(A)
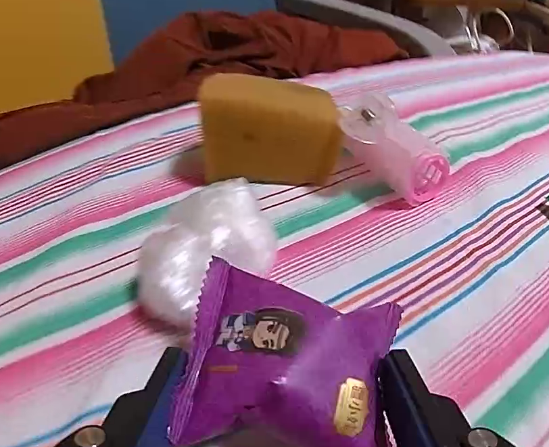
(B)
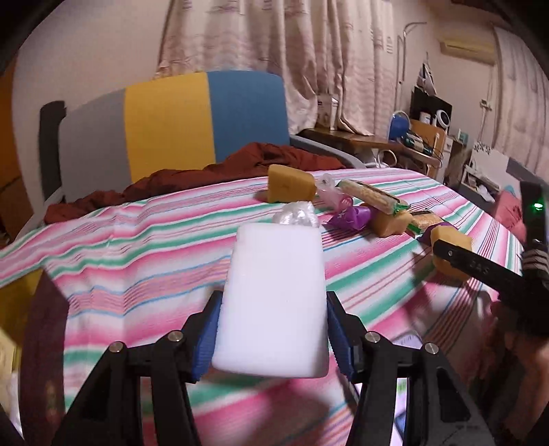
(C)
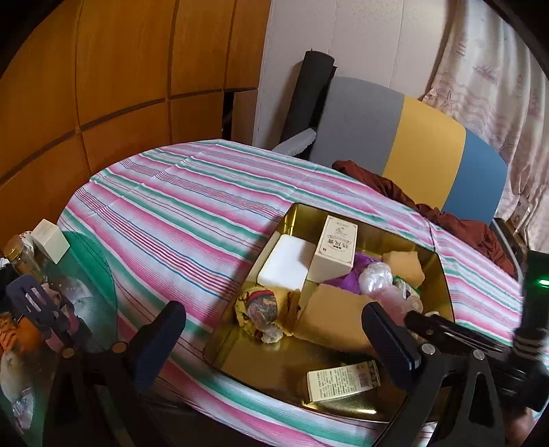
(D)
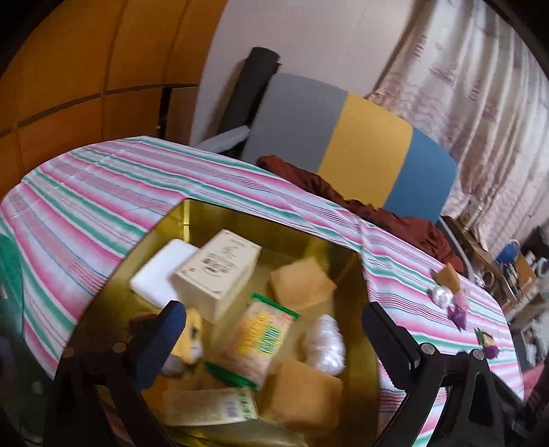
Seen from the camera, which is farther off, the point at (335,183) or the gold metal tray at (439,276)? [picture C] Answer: Of the two, the point at (335,183) and the gold metal tray at (439,276), the farther is the point at (335,183).
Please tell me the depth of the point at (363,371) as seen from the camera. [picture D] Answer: The range from the camera to the point at (363,371) is 17.6 cm.
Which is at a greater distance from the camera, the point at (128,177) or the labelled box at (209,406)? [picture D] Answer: As for the point at (128,177) and the labelled box at (209,406), the farther away is the point at (128,177).
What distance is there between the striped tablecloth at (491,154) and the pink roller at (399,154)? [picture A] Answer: Taking depth into account, the striped tablecloth at (491,154) and the pink roller at (399,154) are 11.4 cm apart.
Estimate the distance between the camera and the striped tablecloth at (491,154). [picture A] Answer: The striped tablecloth at (491,154) lies at roughly 27.2 cm from the camera.
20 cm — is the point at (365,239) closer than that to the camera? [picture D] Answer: no
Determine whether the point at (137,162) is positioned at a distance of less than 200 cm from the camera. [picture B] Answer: yes
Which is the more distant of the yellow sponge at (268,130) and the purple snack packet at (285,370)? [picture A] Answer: Between the yellow sponge at (268,130) and the purple snack packet at (285,370), the one lying at greater depth is the yellow sponge.
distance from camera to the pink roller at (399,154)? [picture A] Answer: Looking through the camera, the pink roller at (399,154) is about 20.8 cm away.
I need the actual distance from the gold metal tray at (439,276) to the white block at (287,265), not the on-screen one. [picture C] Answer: The actual distance between the gold metal tray at (439,276) and the white block at (287,265) is close to 25.0 cm.
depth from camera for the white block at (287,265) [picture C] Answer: The white block at (287,265) is at a depth of 27.9 cm.
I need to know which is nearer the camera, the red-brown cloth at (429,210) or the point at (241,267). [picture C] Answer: Checking the red-brown cloth at (429,210) against the point at (241,267), the one with less depth is the point at (241,267).
